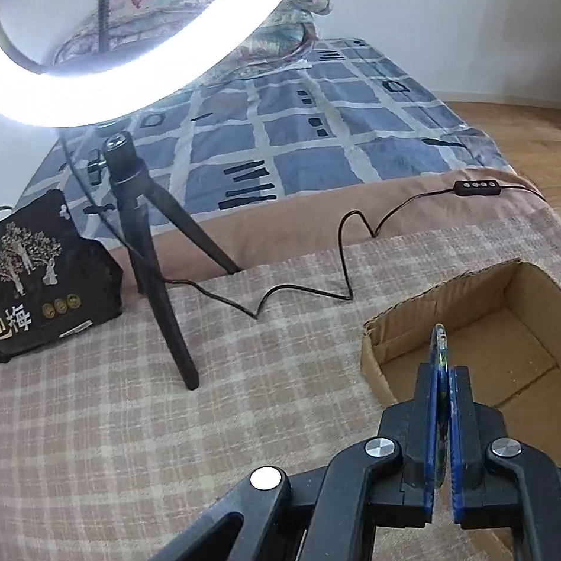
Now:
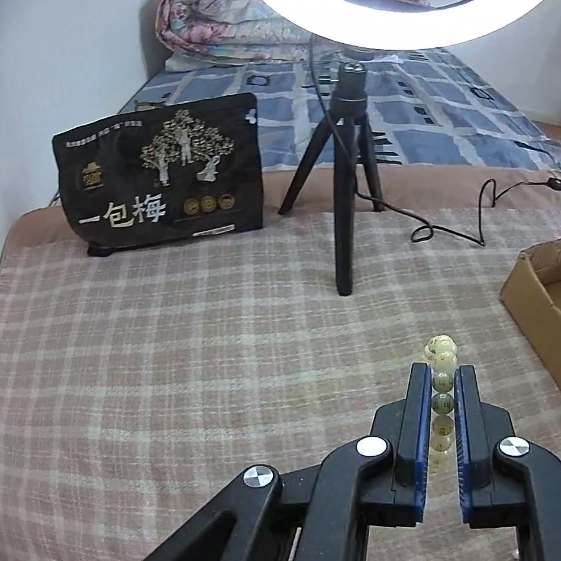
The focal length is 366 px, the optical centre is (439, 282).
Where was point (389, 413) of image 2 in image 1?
on the gripper
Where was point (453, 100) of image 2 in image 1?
[358, 101]
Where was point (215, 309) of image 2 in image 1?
[81, 418]
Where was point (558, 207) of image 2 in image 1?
[465, 220]
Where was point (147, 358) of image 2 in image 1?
[41, 470]
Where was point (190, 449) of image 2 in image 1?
[83, 558]
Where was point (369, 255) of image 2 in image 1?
[213, 337]
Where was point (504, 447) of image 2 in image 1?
on the gripper
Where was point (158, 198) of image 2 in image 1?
[21, 308]
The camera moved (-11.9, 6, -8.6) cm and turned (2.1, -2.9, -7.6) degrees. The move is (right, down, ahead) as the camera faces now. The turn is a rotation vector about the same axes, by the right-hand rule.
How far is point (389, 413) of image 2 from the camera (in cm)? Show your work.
In image 1: it moves with the camera, so can't triangulate
Estimated depth: about 9.7 cm
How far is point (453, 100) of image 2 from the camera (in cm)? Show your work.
In image 1: (358, 101)
Lens distortion: too large to triangulate
Estimated depth: about 80.5 cm
